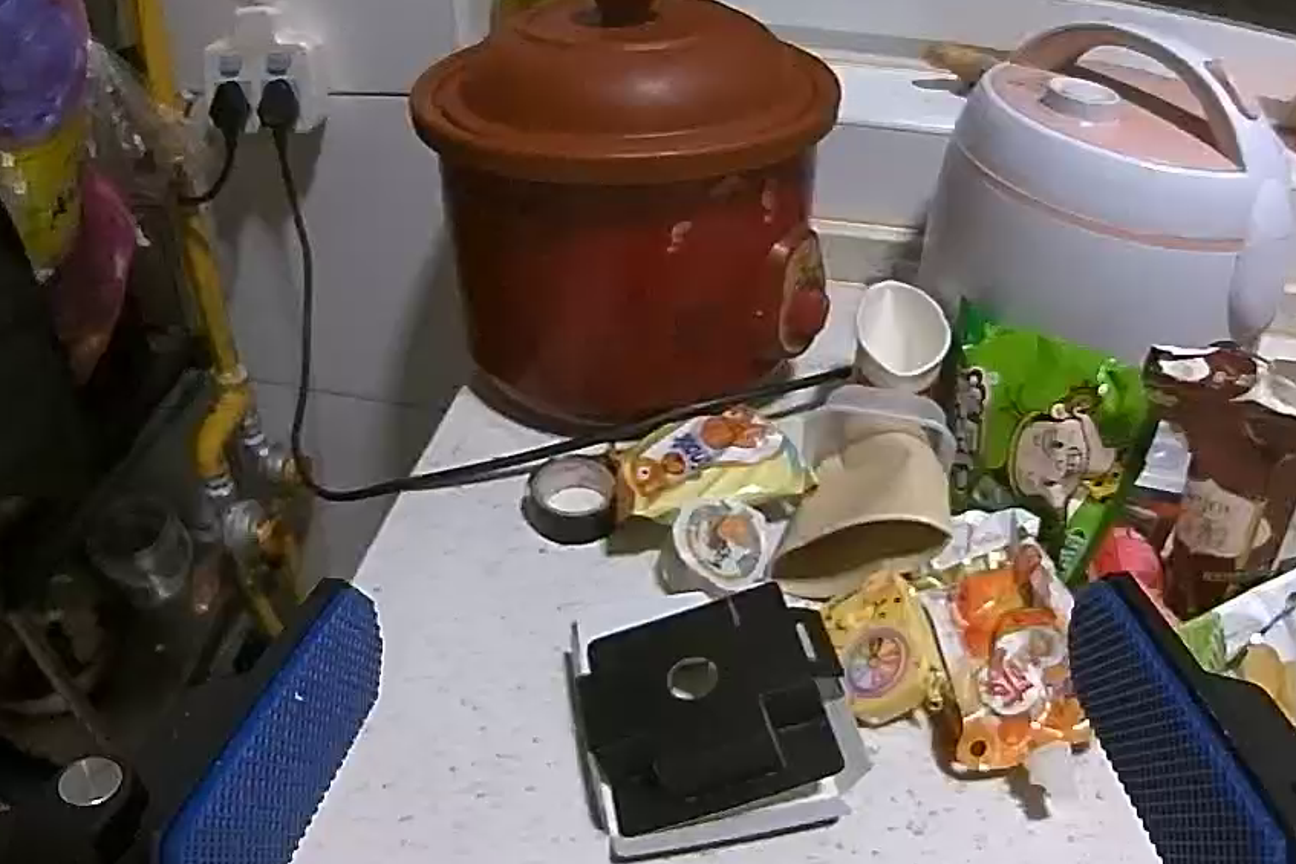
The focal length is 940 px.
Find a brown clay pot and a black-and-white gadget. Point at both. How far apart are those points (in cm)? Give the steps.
Brown clay pot: at (628, 205), depth: about 43.7 cm
Black-and-white gadget: at (709, 717), depth: about 34.9 cm
Difference across the image: about 21.5 cm
Depth difference = 43.7 - 34.9 = 8.8 cm
Total distance = sqrt(difference across the image^2 + depth difference^2) = sqrt(21.5^2 + 8.8^2) = 23.2 cm
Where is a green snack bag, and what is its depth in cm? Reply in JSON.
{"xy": [1045, 435], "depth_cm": 41.8}
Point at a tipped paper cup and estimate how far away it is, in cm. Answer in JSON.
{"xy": [869, 519], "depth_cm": 40.2}
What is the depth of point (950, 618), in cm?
39.6
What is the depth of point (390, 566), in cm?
44.0
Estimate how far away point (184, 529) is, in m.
0.899
